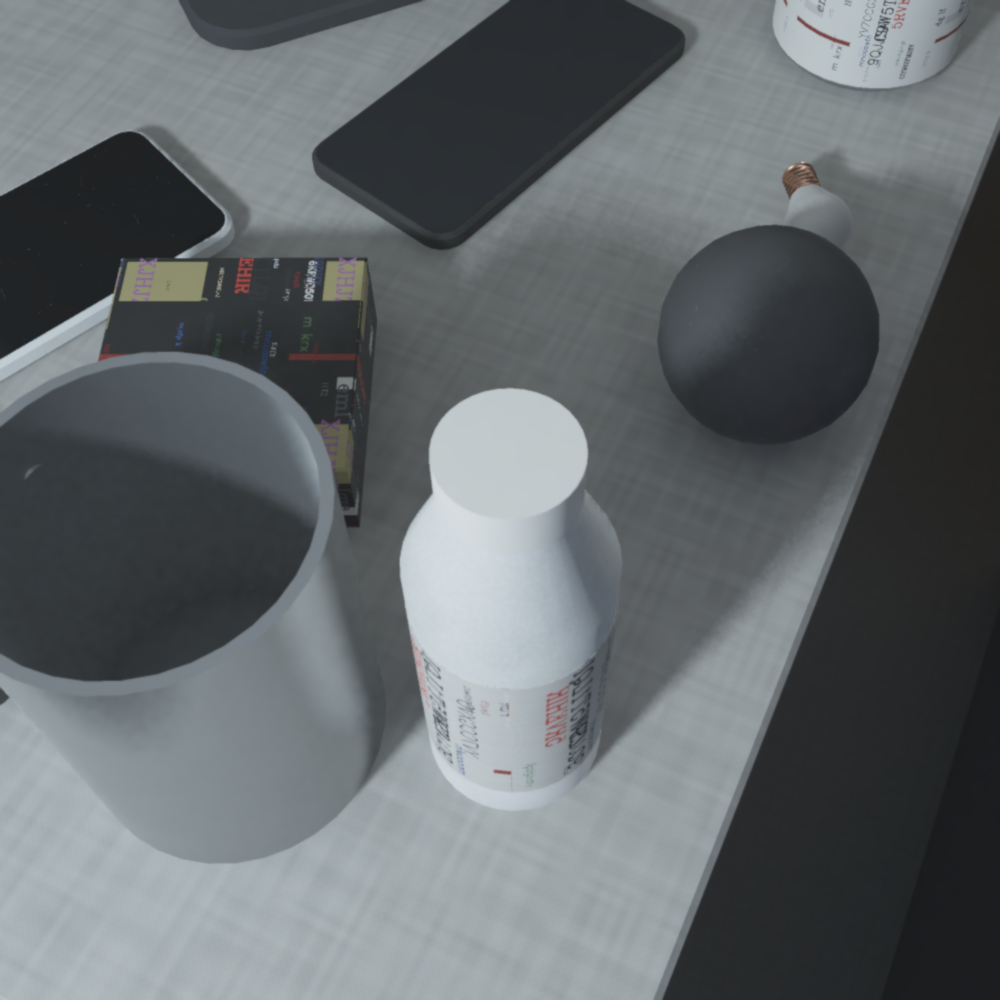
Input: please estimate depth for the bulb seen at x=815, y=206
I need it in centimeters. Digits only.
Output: 42.6
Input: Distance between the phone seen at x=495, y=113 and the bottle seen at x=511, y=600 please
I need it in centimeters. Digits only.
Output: 28.3
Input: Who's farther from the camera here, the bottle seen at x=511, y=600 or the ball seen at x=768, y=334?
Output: ball
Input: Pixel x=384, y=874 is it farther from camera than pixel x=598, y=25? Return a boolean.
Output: False
